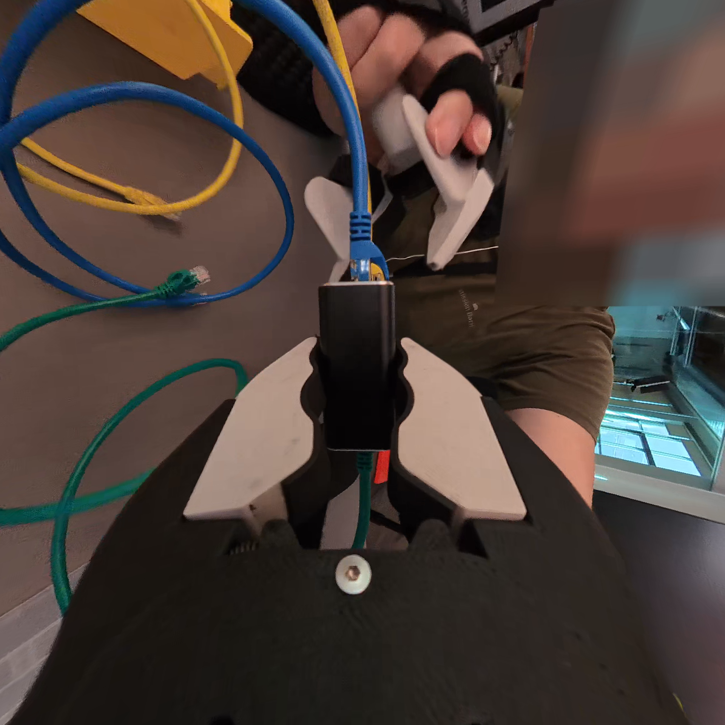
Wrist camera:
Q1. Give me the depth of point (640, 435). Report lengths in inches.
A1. 192.4 in

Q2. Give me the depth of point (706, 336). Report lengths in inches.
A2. 171.2 in

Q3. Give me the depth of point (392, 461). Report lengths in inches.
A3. 2.9 in

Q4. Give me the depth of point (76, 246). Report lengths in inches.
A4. 9.2 in

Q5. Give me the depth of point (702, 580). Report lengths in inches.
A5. 53.5 in

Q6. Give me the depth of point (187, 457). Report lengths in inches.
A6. 2.9 in

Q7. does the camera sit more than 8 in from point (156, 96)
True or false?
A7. False

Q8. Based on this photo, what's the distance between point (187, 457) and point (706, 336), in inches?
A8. 258.3 in

